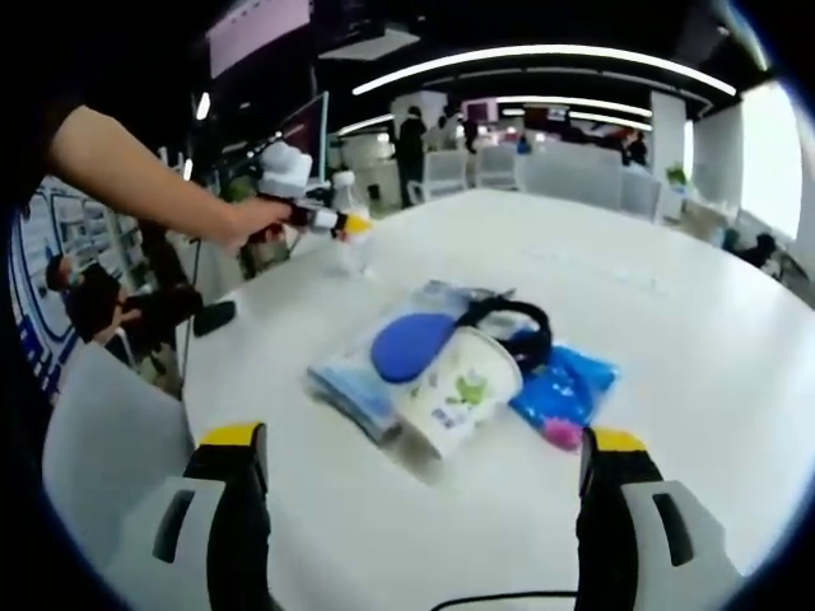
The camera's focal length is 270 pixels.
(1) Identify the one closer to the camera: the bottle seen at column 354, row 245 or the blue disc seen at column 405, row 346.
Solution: Of the bottle seen at column 354, row 245 and the blue disc seen at column 405, row 346, the one in front from the camera's view is the blue disc.
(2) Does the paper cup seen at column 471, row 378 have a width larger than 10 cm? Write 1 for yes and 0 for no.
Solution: 0
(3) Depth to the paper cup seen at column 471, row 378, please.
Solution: In camera coordinates, the paper cup seen at column 471, row 378 has a depth of 173 mm.
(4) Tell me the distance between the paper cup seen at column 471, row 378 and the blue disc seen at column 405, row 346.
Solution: The distance separating the paper cup seen at column 471, row 378 and the blue disc seen at column 405, row 346 is roughly 118 mm.
